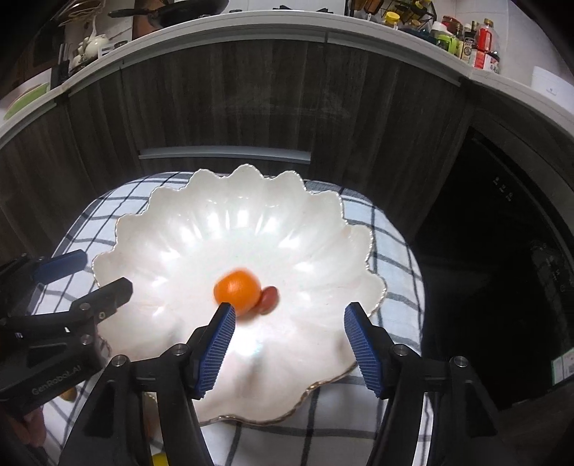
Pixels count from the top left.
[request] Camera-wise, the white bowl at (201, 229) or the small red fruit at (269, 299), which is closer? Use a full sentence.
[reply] Of the white bowl at (201, 229) and the small red fruit at (269, 299), nearest the camera position is the small red fruit.
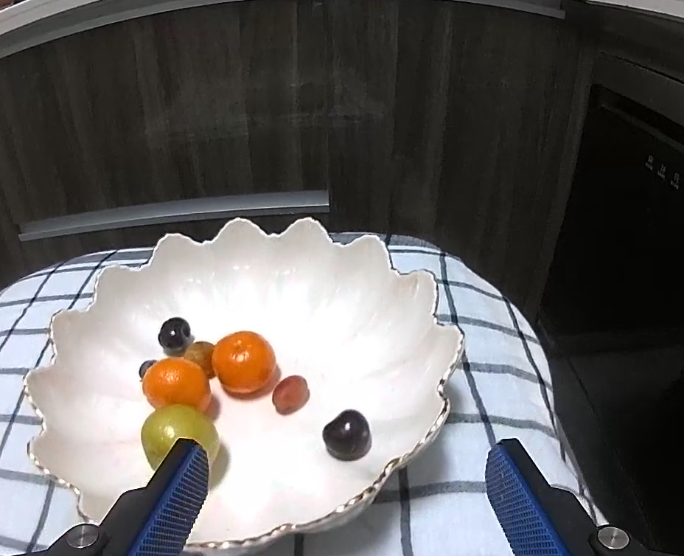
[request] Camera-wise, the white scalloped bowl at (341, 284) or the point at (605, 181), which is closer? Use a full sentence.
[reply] Of the white scalloped bowl at (341, 284) and the point at (605, 181), nearest the camera position is the white scalloped bowl at (341, 284).
